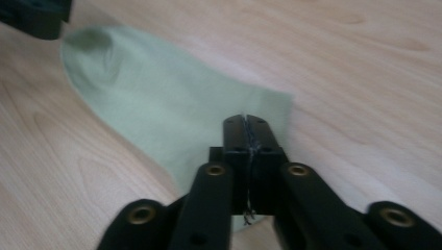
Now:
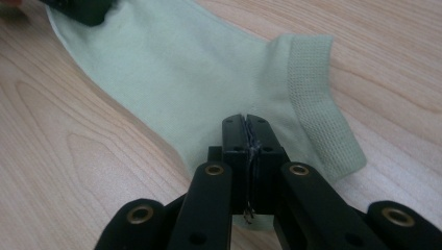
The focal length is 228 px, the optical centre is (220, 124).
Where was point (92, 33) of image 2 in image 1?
[98, 74]
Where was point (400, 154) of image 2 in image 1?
[334, 176]
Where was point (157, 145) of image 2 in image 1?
[151, 168]
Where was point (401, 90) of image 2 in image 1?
[338, 125]
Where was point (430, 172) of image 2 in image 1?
[353, 189]
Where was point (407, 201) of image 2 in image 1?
hidden
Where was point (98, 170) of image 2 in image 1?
[104, 188]
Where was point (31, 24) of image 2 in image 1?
[46, 63]
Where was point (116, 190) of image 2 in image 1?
[118, 204]
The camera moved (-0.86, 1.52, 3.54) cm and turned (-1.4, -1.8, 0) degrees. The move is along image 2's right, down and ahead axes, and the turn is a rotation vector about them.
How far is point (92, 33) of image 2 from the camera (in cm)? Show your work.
Same point in image 1: (98, 74)
Lens distortion: small
With the camera's turn undone = (98, 74) rotated by (1.4, 1.8, 0) degrees = (106, 69)
Disparity in y = 69 - 33 = 36 px
Pixels from centre = 69 - 124 = -55 px
Depth = (focal length × move down - pixels from centre × move ahead) / disparity = (228 × 1.52 - (-55) × 3.54) / 36 = (346.56 - (-194.7)) / 36 = 541.26 / 36 = 15.0 cm
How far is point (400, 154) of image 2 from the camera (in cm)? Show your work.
Same point in image 1: (334, 176)
Lens distortion: small
With the camera's turn undone = (334, 176) rotated by (1.4, 1.8, 0) degrees = (342, 171)
Disparity in x = 342 - 400 = -58 px
Pixels from centre = 342 - 220 = 122 px
Depth = (focal length × move right - pixels from centre × move ahead) / disparity = (228 × (-0.86) - 122 × 3.54) / (-58) = (-196.08 - 431.88) / (-58) = -627.96 / (-58) = 10.8 cm
